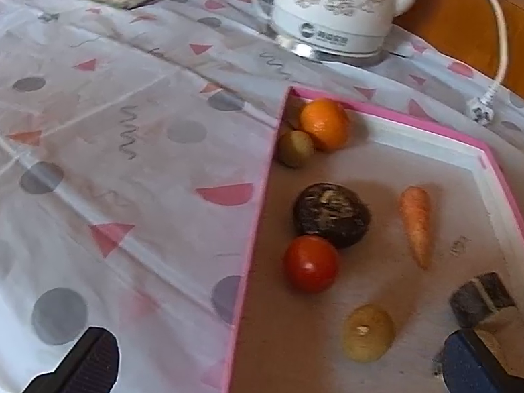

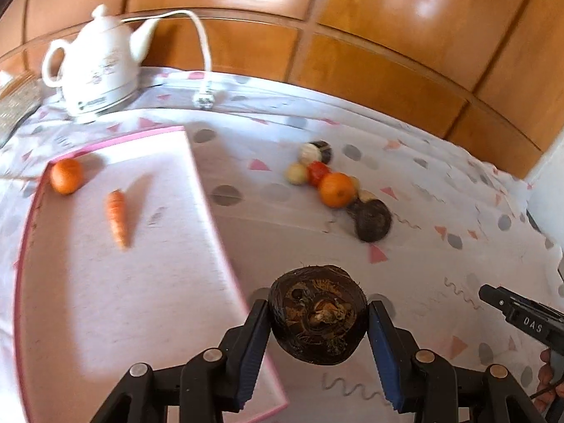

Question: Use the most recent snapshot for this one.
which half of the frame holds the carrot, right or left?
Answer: left

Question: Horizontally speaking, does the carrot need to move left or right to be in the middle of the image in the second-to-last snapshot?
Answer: left

